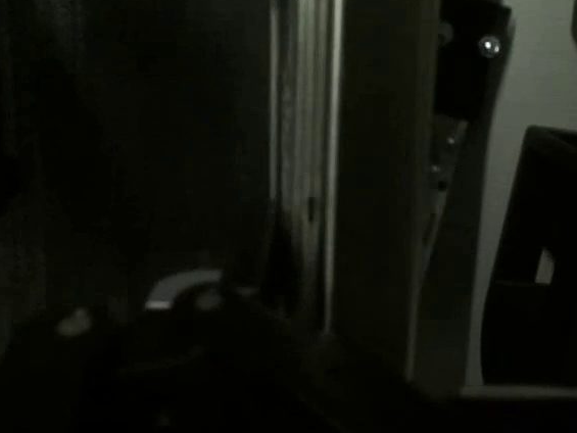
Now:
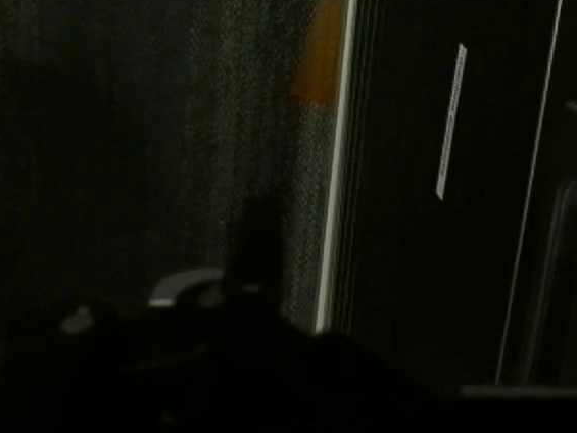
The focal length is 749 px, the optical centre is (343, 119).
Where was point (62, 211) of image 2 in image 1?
[159, 137]
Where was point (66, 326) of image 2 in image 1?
on the gripper
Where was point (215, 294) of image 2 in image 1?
on the gripper
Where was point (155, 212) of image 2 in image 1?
[240, 134]
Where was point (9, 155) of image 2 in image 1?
[111, 87]
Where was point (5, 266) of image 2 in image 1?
[110, 188]
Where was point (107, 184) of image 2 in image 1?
[197, 110]
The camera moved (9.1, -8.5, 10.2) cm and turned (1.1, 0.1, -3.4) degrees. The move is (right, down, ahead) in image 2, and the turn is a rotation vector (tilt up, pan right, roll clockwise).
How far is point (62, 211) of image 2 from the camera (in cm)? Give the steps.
Same point in image 1: (159, 137)
Lens distortion: small
Corrected for the turn = (159, 137) rotated by (-1.1, -0.1, 3.4) degrees = (156, 140)
Disparity in x = 156 - 62 = 94 px
Pixels from centre = 156 - 343 = -187 px
Depth = (focal length * move right - pixels from centre * move ahead) / disparity = (749 * 9.1 - (-187) * 10.2) / 94 = (6815.9 - (-1907.4)) / 94 = 8723.3 / 94 = 92.8 cm
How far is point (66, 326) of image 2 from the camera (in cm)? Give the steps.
Same point in image 1: it moves with the camera, so can't triangulate
Estimated depth: about 10.3 cm
